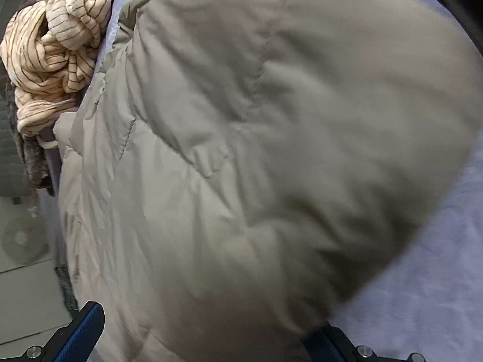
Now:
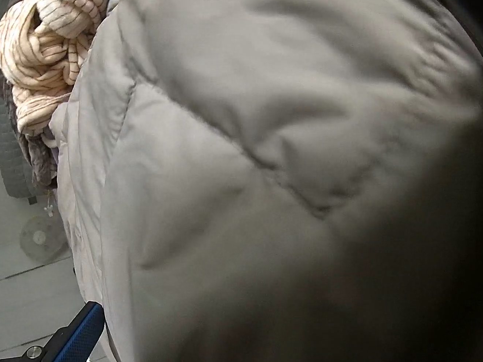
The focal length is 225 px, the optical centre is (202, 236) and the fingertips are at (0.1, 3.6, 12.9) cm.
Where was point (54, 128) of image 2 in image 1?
[58, 133]
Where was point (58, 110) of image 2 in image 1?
[63, 119]
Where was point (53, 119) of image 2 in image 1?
[57, 125]
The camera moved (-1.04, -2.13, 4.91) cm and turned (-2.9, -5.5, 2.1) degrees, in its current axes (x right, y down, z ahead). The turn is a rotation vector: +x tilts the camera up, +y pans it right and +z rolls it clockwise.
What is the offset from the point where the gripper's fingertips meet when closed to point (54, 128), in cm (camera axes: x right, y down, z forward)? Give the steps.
Match in image 1: (58, 133)
Lens distortion: too large to triangulate
Estimated depth ≈ 16.6 cm
Right of the camera ≈ -14.5 cm
Down from the camera ≈ -10.7 cm
From the fingertips = (right, down, depth) - fingertips = (-14.5, -10.7, 16.6) - (0.1, 3.6, 12.9) = (-14.6, -14.3, 3.7) cm
Would closing now pinch that exact spot? no
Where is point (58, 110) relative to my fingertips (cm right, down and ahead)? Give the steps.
Match in image 1: (63, 119)
Lens distortion: too large to triangulate
Estimated depth ≈ 16.9 cm
Right of the camera ≈ -14.9 cm
Down from the camera ≈ -13.1 cm
From the fingertips = (right, down, depth) - fingertips = (-14.9, -13.1, 16.9) - (0.1, 3.6, 12.9) = (-15.0, -16.7, 4.0) cm
Would closing now pinch that exact spot? no
